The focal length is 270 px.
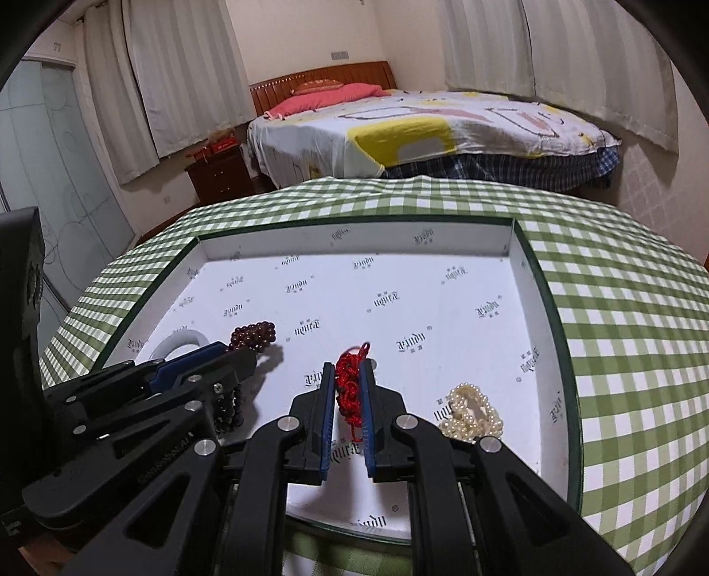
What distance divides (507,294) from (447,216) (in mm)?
76

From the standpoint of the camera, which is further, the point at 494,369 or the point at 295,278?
the point at 295,278

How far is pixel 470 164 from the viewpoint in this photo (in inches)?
18.51

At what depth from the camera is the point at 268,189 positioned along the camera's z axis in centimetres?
197.8

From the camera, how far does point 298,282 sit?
8.85 inches

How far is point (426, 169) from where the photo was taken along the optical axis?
1.522 feet

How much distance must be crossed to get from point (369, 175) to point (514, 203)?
0.245 m

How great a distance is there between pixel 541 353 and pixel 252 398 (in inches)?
6.81

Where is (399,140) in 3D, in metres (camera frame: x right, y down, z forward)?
(0.097, -0.294, 0.418)

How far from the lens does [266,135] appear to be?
118.3 centimetres

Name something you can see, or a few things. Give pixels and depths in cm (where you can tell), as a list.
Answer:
- bed [421, 129]: 41.5 cm
- red knotted cord [350, 390]

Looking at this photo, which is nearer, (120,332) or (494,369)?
(494,369)

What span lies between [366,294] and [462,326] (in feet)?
0.240

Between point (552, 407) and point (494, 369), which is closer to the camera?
point (552, 407)

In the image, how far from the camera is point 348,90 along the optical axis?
1.590 m

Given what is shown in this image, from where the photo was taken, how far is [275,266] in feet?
0.817

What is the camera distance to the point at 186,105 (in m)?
1.462

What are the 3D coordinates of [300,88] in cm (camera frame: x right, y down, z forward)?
(-35.6, -169.6, 161.4)
